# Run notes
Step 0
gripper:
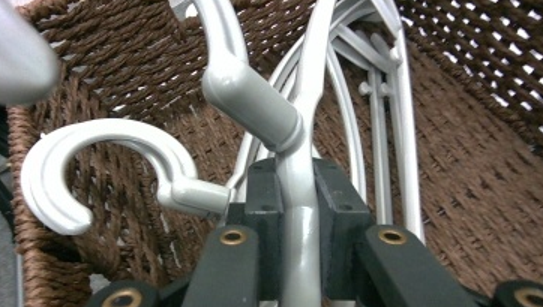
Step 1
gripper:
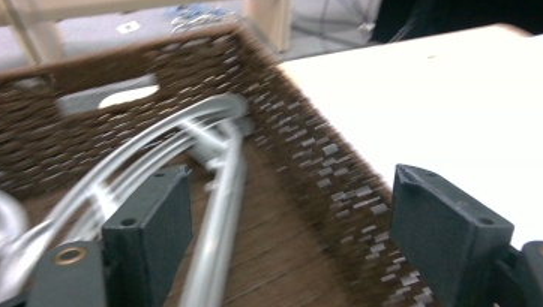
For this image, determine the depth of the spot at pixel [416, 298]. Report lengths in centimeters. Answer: The camera is 19 centimetres from the spot at pixel [416, 298].
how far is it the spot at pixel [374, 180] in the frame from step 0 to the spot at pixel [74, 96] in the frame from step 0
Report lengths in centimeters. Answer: Straight line: 20 centimetres.
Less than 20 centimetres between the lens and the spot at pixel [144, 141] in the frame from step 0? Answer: yes
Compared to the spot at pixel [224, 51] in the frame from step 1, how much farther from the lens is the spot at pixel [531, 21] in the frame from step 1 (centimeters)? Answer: The spot at pixel [531, 21] in the frame from step 1 sits 80 centimetres further back.
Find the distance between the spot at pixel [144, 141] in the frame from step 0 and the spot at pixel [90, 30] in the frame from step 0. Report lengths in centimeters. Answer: It comes to 10 centimetres.
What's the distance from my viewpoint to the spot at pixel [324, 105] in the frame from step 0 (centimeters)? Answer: The spot at pixel [324, 105] in the frame from step 0 sits about 26 centimetres away.
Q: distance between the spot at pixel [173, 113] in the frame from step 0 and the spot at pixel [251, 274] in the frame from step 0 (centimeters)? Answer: Around 24 centimetres, point to point.
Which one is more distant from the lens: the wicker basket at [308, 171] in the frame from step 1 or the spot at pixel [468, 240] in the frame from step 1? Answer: the wicker basket at [308, 171] in the frame from step 1
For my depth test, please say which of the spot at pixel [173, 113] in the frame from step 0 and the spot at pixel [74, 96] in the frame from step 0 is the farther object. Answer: The spot at pixel [173, 113] in the frame from step 0 is more distant.
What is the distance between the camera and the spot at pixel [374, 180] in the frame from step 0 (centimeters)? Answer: That's 22 centimetres.
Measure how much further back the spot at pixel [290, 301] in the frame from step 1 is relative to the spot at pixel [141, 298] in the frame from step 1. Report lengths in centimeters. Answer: 18 centimetres.
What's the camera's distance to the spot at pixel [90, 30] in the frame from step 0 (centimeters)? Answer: It's about 21 centimetres away.
